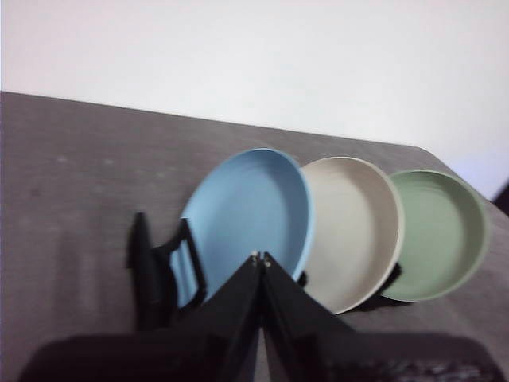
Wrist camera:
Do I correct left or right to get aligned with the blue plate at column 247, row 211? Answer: left
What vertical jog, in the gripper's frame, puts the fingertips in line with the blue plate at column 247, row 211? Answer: down 9.9 cm
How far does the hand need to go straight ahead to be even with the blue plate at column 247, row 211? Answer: around 27.5 cm
